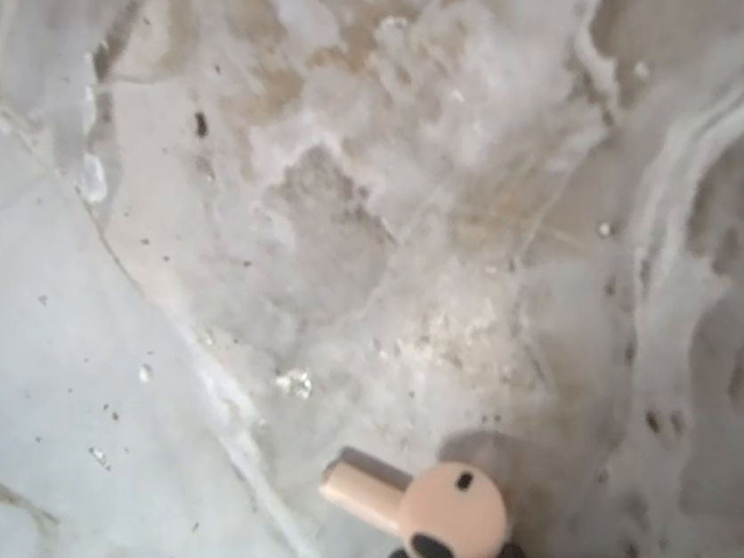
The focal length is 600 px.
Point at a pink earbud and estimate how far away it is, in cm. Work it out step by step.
Position in the image: (453, 511)
Endpoints: (357, 450), (499, 554)
Size in pixels = sqrt((499 - 357)^2 + (554 - 450)^2) = 176 px
Physical size ≈ 2.8 cm
Distance = focal length * physical size / size in pixels = 600 * 2.8 / 176 = 9.5 cm
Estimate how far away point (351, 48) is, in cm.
8.8
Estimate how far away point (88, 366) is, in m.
0.122
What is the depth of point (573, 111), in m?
0.079
